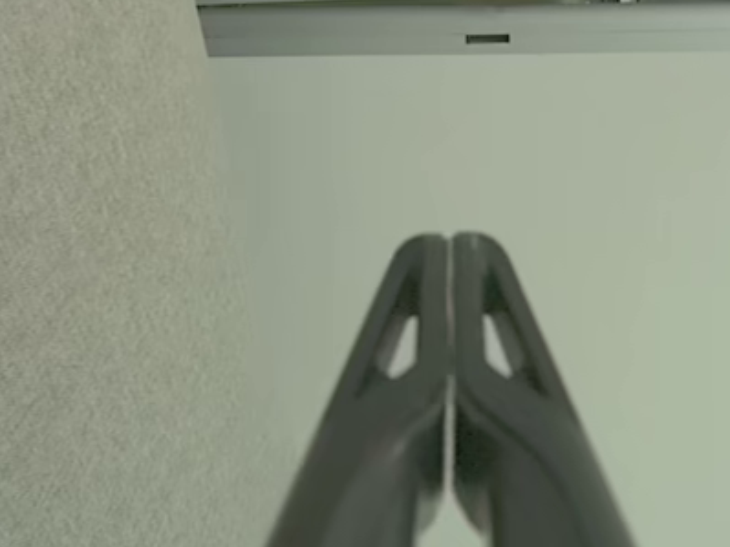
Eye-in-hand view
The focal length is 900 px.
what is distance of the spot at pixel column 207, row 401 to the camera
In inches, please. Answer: Approximately 15.0 in.
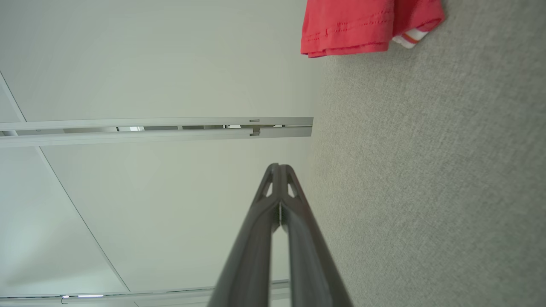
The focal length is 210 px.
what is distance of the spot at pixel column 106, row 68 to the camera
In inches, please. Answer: Approximately 21.0 in.
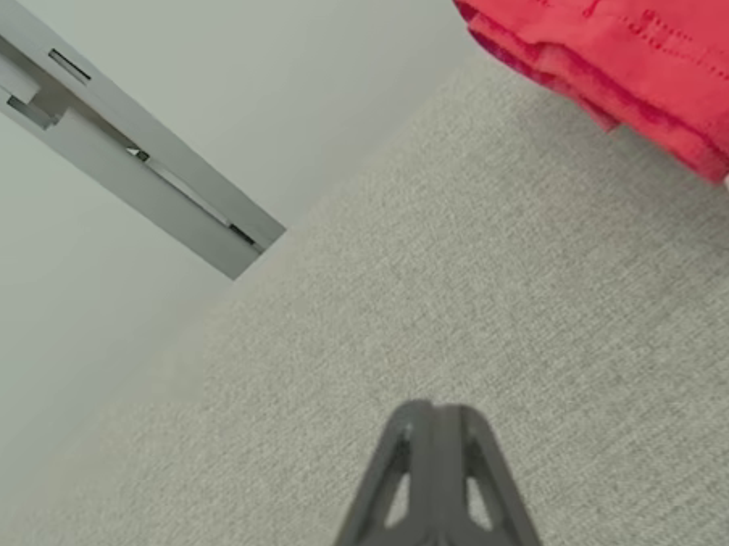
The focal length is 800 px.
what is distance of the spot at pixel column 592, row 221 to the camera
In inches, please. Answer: Approximately 9.3 in.
